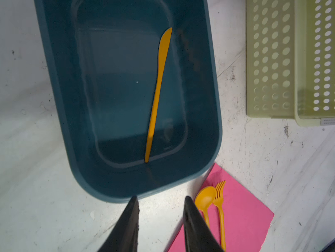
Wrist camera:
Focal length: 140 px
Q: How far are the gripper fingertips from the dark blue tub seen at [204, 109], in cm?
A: 13.1 cm in a straight line.
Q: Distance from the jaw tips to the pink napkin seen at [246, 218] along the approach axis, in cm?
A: Looks like 10.8 cm.
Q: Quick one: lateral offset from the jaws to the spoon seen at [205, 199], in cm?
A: About 7.3 cm to the right.
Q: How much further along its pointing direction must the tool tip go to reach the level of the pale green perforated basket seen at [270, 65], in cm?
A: 18.0 cm or so.
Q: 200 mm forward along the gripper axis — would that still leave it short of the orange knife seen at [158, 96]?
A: no
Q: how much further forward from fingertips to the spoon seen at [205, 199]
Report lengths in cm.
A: The spoon seen at [205, 199]: 9.3 cm.
